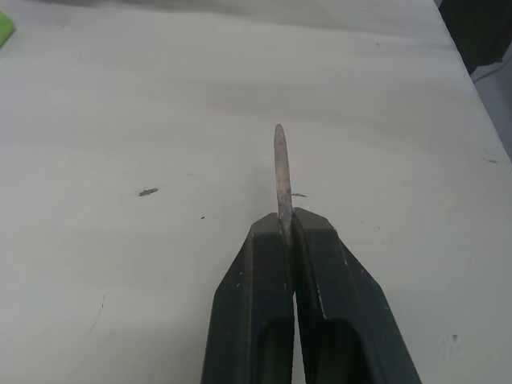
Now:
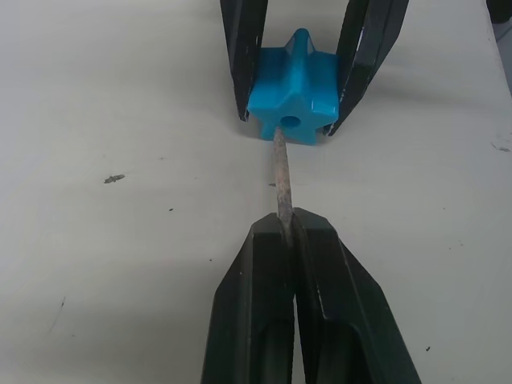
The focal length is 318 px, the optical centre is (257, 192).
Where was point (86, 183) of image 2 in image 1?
[121, 197]
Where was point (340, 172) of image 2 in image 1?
[353, 182]
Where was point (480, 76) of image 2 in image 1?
[461, 103]
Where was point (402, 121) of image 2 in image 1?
[402, 140]
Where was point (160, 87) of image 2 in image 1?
[185, 115]
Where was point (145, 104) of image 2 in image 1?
[172, 129]
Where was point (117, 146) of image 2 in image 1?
[148, 165]
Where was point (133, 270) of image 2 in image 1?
[170, 272]
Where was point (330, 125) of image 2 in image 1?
moved
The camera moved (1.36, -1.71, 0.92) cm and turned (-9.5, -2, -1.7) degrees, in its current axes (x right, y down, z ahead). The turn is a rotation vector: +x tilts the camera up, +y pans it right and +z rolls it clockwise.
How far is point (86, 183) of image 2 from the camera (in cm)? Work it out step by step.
In image 1: (121, 197)
Lens distortion: small
Without the rotation = (121, 197) rotated by (9.5, 2, 1.7) degrees = (133, 140)
Parallax in x = 133 − 86 = 47 px
Pixels from centre = 133 − 257 = -124 px
Depth = (focal length × move right − pixels from centre × move ahead) / parallax = (318 × 1.36 − (-124) × 0.92) / 47 = (432.48 − (-114.08)) / 47 = 546.56 / 47 = 11.6 cm
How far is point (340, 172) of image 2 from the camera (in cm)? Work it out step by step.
In image 1: (353, 182)
Lens distortion: small
Without the rotation = (353, 182) rotated by (9.5, 2, 1.7) degrees = (368, 131)
Parallax in y = 131 − 172 = -41 px
Pixels from centre = 131 − 192 = -61 px
Depth = (focal length × move down − pixels from centre × move ahead) / parallax = (318 × (-1.71) − (-61) × 0.92) / (-41) = (-543.78 − (-56.12)) / (-41) = -487.66 / (-41) = 11.9 cm
